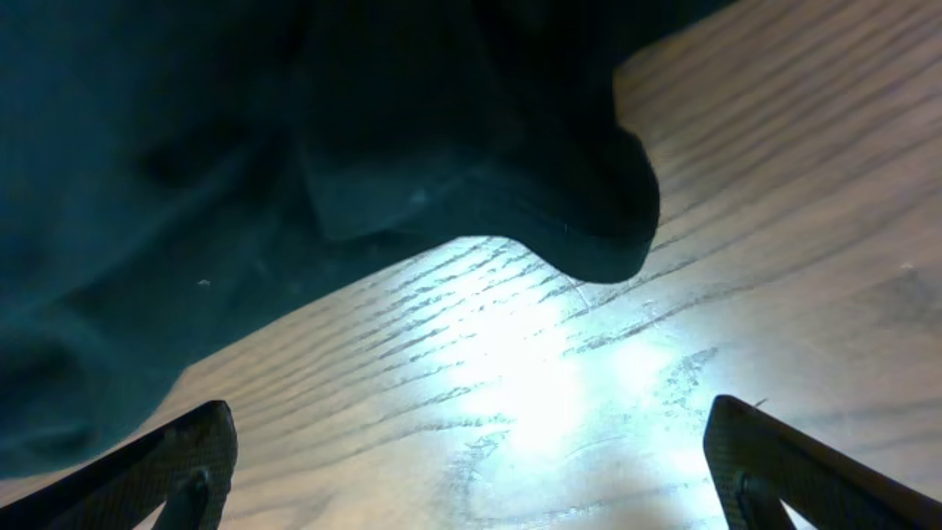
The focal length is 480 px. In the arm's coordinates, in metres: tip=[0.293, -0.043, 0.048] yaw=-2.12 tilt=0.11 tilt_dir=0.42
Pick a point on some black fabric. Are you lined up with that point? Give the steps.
Black fabric: pixel (256, 145)
Going straight down, the gripper lands at: (485, 299)
Error right in the picture ~ -0.070 m
Error up in the picture ~ 0.049 m
Picture right, in the arm's axes = (cos(yaw), sin(yaw)) = (cos(-2.12), sin(-2.12)) = (-0.522, -0.853)
Picture up, in the arm's axes = (-sin(yaw), cos(yaw)) = (0.853, -0.522)
Move = error right * picture right + error up * picture up = -0.070 * (-0.522, -0.853) + 0.049 * (0.853, -0.522) = (0.078, 0.034) m
New position = tip + move = (0.293, -0.043) + (0.078, 0.034) = (0.371, -0.009) m
Length of the move = sqrt(0.078**2 + 0.034**2) = 0.085 m
Lined up (within 0.02 m)? 0.085 >= 0.02, so no
